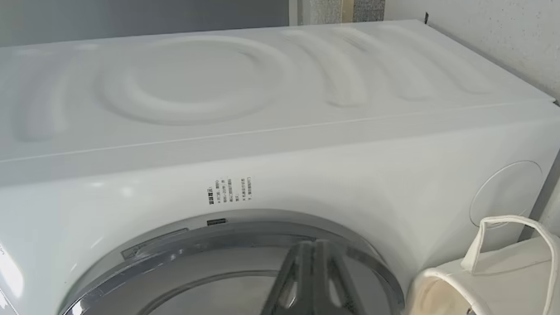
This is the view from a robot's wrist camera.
**For this image, determine the depth of the spot at column 89, row 288. Use millimetres. Number only.**
439

**Which has the lower depth value, the spot at column 192, row 57 or the spot at column 45, row 207?**
spot at column 45, row 207

**How much deeper does the spot at column 361, row 90 sit in the image than the spot at column 121, row 236? Use millimetres. Number only.**
107

